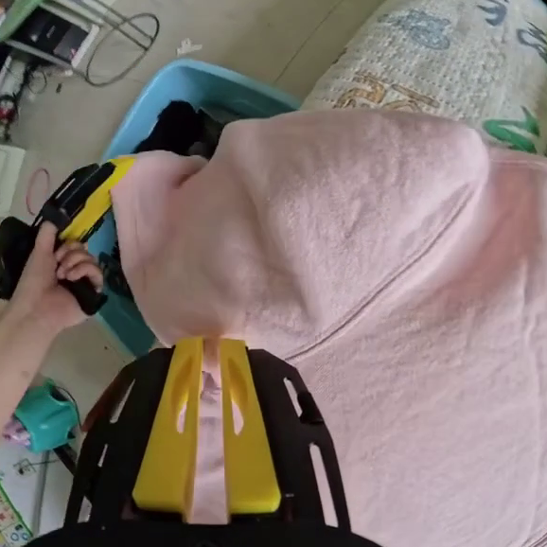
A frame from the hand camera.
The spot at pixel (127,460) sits 2 inches from the camera.
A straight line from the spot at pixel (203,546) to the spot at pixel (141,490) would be 1 inch long.
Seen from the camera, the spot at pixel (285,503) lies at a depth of 2 inches.
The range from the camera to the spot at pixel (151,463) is 2 inches.
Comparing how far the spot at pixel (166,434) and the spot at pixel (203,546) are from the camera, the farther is the spot at pixel (166,434).
